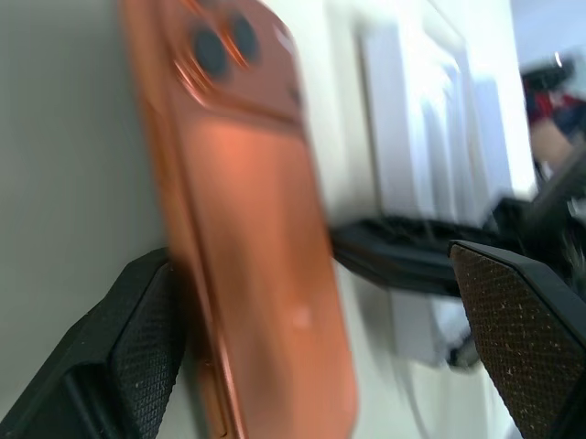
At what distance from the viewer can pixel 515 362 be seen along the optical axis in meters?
0.071

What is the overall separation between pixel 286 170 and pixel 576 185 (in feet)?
0.365

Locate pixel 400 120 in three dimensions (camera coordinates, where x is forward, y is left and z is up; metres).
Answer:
(0.192, -0.057, 0.054)

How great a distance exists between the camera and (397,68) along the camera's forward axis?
19.1 cm

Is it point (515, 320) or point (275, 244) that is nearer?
point (515, 320)

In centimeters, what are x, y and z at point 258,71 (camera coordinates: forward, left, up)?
(10.6, 1.0, 4.4)

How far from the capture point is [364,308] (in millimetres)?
178

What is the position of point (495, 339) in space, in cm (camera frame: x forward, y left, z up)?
(7.8, -4.4, -2.6)

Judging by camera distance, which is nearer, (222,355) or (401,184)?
(222,355)

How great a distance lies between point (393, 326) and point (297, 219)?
0.107 m

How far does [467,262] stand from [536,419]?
3.7cm

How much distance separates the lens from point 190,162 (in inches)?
3.15

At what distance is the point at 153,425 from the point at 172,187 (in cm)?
4.7

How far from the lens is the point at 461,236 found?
14.3 cm

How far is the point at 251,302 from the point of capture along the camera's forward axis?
0.300 feet

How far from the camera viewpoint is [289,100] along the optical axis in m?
0.122

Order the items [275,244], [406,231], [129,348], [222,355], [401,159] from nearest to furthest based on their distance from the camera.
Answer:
[129,348] < [222,355] < [275,244] < [406,231] < [401,159]

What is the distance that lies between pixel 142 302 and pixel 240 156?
46mm

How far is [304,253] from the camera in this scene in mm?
122

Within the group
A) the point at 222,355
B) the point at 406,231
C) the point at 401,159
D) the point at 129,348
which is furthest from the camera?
the point at 401,159

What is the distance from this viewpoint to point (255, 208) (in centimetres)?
10.0

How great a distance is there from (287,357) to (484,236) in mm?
97
